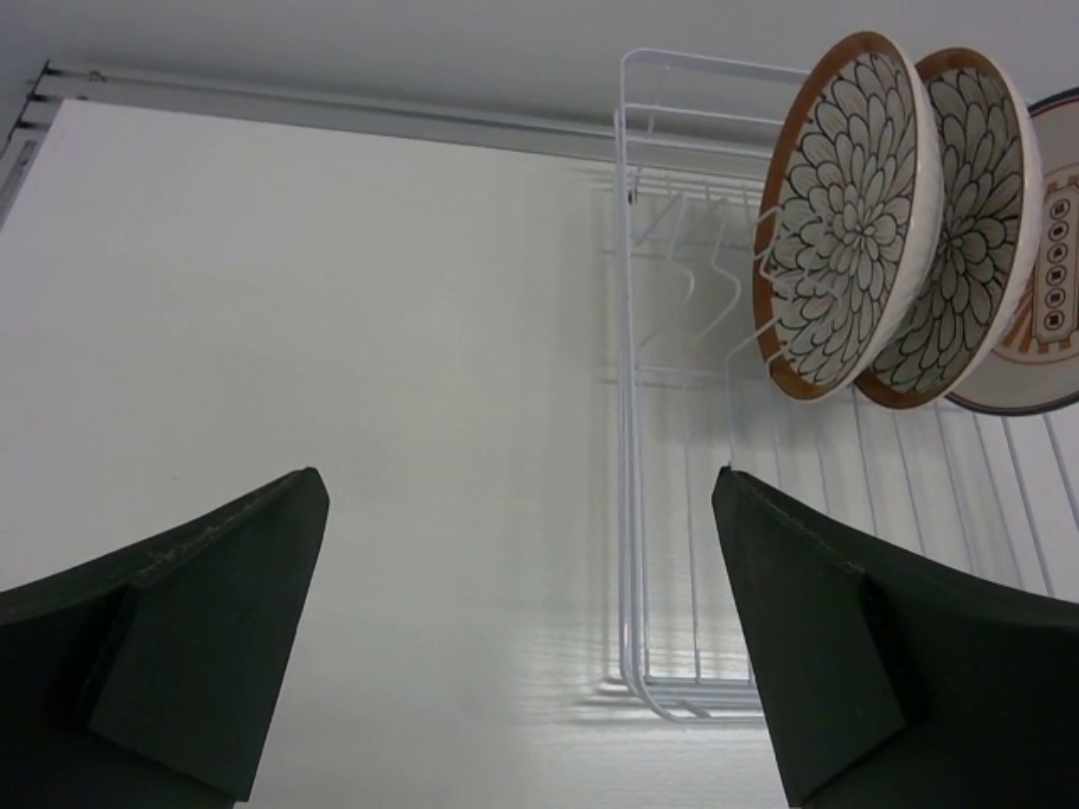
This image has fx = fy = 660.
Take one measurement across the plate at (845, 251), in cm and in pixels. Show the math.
Physical size ~ 19.3 cm
Edges: (817, 398), (883, 35)
Size in pixels = sqrt((883 - 817)**2 + (398 - 35)**2) = 369 px
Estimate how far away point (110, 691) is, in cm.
7.8
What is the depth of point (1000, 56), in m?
0.530
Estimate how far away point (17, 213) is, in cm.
45.6
